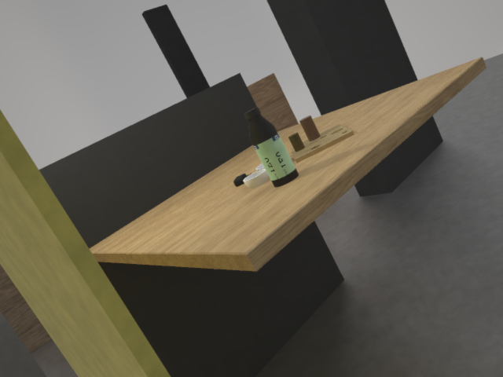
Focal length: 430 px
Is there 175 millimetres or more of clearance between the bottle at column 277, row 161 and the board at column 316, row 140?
Nope
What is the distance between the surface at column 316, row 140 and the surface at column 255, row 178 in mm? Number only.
210
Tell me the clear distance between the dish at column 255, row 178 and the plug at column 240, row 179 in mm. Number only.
51
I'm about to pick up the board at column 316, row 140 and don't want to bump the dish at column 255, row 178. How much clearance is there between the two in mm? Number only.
66
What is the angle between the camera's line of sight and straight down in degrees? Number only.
79
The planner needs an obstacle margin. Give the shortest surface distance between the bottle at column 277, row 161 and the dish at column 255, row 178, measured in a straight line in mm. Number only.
57
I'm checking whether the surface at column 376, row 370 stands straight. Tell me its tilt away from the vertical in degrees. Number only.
90
